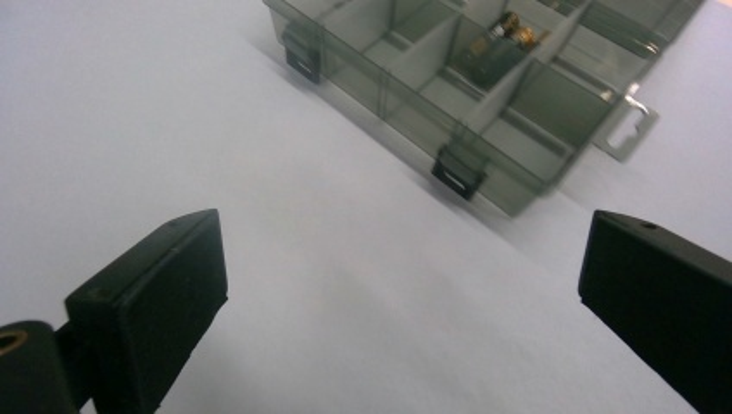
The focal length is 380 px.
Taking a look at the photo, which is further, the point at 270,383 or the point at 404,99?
the point at 404,99

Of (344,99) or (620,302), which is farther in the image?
(344,99)

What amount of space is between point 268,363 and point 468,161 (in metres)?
0.13

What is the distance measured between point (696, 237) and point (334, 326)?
0.20 metres

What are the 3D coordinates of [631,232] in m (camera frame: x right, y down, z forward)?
(0.055, 0.005, 0.077)

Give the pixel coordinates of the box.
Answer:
(484, 95)

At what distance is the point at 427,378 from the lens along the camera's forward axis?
169mm

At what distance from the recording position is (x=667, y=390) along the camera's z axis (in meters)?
0.17

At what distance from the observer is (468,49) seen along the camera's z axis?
0.738ft

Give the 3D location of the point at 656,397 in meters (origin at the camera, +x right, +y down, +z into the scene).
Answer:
(0.131, 0.086, 0.168)

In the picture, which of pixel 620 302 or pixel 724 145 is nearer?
pixel 620 302

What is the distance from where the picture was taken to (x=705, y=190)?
21.4cm

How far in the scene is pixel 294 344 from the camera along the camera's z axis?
6.84 inches

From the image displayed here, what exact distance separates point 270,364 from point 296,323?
0.02 m

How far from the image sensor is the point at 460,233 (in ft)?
0.65

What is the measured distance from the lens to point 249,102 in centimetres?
23.3

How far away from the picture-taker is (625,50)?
0.23 meters

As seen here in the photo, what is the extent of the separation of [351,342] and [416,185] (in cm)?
9.1
